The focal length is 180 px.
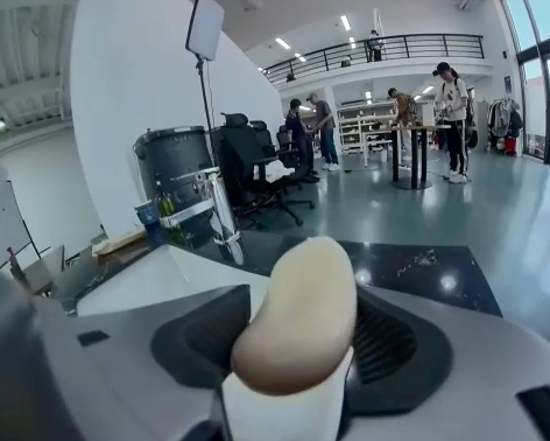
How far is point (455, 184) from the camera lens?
1592 millimetres

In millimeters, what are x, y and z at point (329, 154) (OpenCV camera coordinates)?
(1192, -1460, 3598)

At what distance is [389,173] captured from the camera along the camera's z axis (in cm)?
261.0

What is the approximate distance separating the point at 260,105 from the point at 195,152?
2715 mm

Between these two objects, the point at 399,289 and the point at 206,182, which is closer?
the point at 399,289

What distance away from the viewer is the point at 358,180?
263.3 cm

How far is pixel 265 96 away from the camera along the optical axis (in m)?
3.46

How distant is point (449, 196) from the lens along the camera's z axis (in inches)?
55.71

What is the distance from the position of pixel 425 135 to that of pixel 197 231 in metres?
2.63

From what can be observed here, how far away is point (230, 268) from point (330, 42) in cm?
701.5

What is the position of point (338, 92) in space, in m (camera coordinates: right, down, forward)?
(2.080, -4.314, 4.787)

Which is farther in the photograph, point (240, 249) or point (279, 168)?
point (279, 168)

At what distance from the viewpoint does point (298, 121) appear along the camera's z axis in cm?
301.2

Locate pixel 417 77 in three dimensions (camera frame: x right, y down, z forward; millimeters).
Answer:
(4097, -4124, 3128)

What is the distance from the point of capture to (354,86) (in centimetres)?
439.6

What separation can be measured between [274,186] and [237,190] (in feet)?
1.86

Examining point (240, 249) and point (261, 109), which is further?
point (261, 109)

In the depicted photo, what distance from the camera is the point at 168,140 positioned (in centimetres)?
120.0

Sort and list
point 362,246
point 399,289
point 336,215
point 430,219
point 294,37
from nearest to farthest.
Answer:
point 399,289 < point 362,246 < point 430,219 < point 336,215 < point 294,37

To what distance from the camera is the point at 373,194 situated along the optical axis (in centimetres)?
200.7

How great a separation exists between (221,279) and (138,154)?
4.474ft

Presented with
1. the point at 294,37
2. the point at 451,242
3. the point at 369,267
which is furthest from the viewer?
the point at 294,37

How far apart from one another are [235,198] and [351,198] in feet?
4.59
